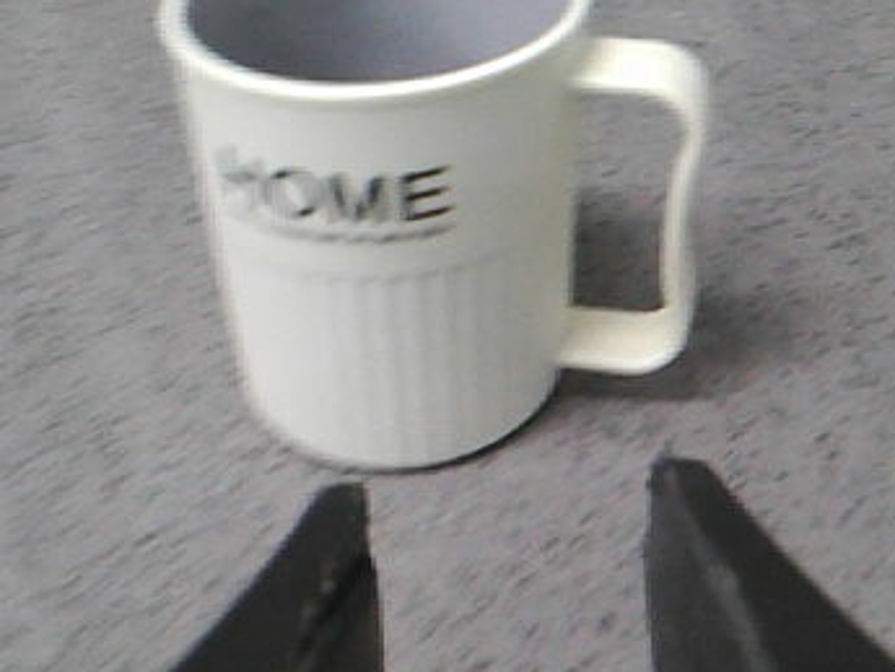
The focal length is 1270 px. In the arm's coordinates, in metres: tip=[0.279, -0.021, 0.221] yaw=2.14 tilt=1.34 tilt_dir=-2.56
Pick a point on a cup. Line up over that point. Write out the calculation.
Cup: at (442, 312)
Where the gripper would land: below the picture
Gap right in the picture ≈ -0.017 m
Gap up in the picture ≈ 0.124 m
Picture right, in the arm's axes = (cos(yaw), sin(yaw)) = (cos(2.14), sin(2.14)) = (-0.539, 0.842)
Picture up, in the arm's axes = (-sin(yaw), cos(yaw)) = (-0.842, -0.539)
Move = gap right × picture right + gap up × picture up = -0.017 × (-0.539, 0.842) + 0.124 × (-0.842, -0.539) = (-0.095, -0.081) m
Target = tip + move = (0.279, -0.021) + (-0.095, -0.081) = (0.184, -0.102) m
Length of the move = √((-0.095)² + (-0.081)²) = 0.125 m
Lined up already (within 0.02 m)? 0.125 ≥ 0.02, so no
